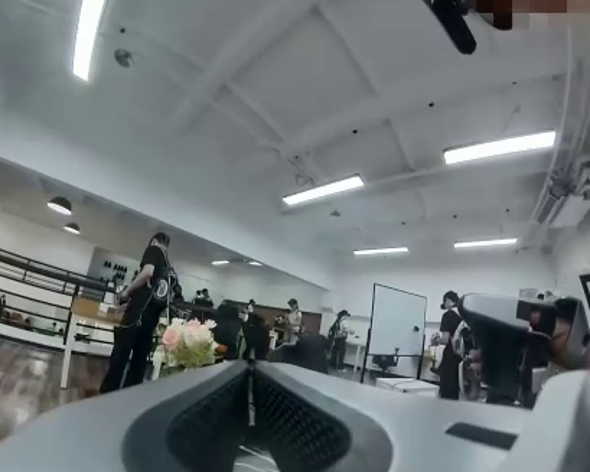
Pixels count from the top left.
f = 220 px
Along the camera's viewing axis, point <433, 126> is 2.727 metres out.
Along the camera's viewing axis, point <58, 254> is 2.816 metres out.
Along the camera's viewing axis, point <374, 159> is 3.527 metres out.
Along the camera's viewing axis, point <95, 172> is 2.189 metres out.
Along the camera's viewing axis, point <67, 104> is 1.823 metres out.
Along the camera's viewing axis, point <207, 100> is 1.968 metres out.
